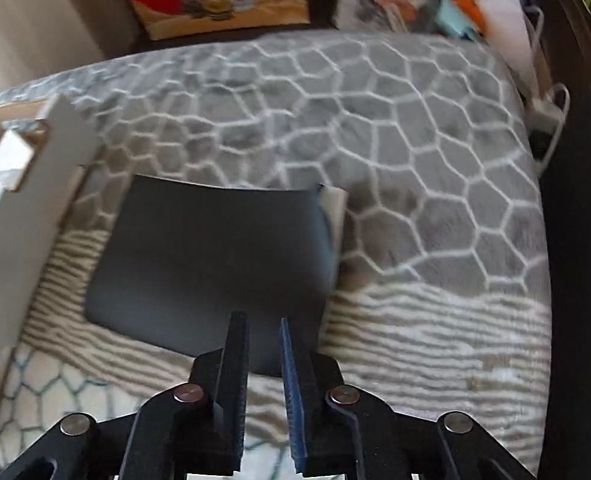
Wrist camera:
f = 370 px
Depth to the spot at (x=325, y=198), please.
Maybe 7.8 in.

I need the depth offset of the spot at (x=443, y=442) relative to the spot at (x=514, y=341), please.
I'd say -3.7 in.

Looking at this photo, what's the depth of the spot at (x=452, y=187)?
Looks like 7.9 in.

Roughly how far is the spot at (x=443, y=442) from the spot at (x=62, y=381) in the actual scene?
About 8.3 in, straight-line.

